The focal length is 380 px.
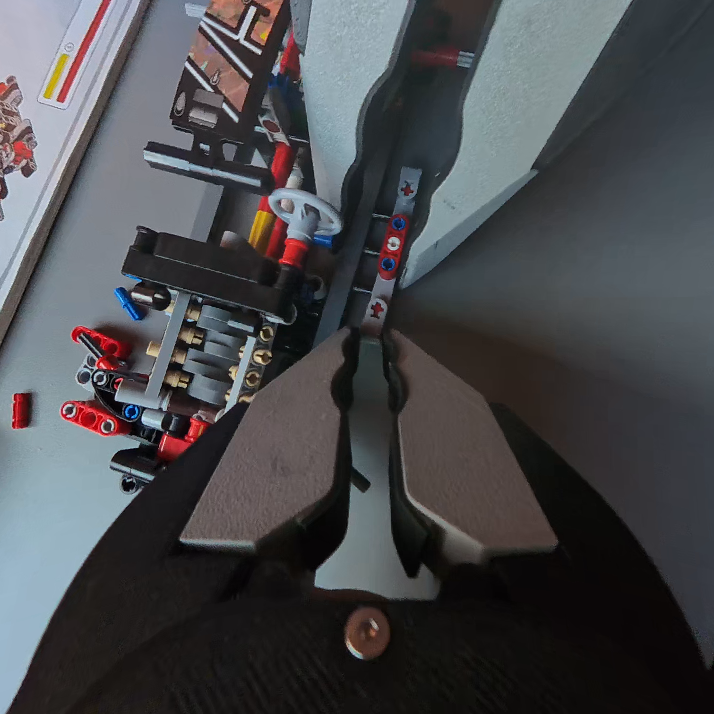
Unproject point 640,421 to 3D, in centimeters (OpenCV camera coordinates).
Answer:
(11.0, 2.5, 14.2)

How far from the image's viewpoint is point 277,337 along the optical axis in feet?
0.464

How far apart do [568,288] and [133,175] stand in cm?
20.1

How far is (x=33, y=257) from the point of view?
7.20 inches

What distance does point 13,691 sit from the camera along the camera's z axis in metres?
0.160

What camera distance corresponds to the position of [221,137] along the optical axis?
0.110 m

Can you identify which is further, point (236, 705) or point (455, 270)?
point (455, 270)

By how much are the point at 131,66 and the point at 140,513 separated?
0.717 ft

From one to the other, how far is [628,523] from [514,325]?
0.086 m

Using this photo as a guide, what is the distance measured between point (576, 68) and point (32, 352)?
0.743ft

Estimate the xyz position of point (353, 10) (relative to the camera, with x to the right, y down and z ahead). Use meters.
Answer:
(0.000, -0.085, 0.096)

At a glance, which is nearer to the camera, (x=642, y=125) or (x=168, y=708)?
(x=168, y=708)

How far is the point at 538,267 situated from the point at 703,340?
0.068m

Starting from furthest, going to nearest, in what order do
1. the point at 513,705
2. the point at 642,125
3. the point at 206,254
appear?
the point at 642,125, the point at 206,254, the point at 513,705

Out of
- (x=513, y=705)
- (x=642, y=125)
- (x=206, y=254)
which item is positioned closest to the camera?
(x=513, y=705)

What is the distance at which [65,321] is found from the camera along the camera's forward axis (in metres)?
0.179

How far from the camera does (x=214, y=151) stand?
0.112 m

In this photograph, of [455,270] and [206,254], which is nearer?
[206,254]

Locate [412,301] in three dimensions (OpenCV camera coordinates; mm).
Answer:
(24, -23, 159)

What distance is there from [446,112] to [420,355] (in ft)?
0.397

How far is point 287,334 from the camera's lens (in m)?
0.145

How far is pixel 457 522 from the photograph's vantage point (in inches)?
2.60

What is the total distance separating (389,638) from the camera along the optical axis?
0.049 metres
